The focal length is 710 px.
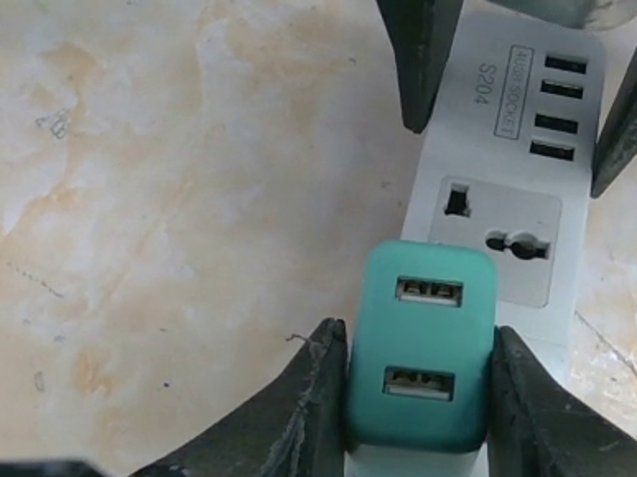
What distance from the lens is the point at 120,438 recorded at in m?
0.208

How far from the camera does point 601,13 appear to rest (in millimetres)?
62

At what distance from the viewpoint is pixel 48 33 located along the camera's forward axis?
269mm

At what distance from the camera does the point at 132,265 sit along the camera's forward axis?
22.9 cm

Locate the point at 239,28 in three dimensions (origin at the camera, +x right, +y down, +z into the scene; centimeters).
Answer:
(-2.7, -7.5, 26.2)

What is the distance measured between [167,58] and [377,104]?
0.076m

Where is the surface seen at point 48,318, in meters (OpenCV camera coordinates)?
(-0.079, 0.024, 0.225)

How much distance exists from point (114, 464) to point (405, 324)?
115 millimetres

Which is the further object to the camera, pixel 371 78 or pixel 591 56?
pixel 371 78

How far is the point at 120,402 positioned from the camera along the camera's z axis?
0.696 ft

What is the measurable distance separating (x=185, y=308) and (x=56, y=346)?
3.8 cm

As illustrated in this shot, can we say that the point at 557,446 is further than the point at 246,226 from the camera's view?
No

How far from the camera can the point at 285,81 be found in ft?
0.824

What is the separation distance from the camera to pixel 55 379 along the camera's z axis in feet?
0.712

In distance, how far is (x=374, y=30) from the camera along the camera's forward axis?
0.842 feet

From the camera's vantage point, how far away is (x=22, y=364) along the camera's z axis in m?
0.220

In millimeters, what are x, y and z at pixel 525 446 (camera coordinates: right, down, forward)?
(26, 26, 85)

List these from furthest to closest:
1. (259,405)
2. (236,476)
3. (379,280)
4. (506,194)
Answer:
(506,194) > (379,280) > (259,405) > (236,476)

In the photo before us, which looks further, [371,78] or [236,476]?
[371,78]

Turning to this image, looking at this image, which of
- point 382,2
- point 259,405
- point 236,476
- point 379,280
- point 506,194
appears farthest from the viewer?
point 506,194

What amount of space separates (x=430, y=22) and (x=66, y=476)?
0.144m

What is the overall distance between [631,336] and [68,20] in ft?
0.730
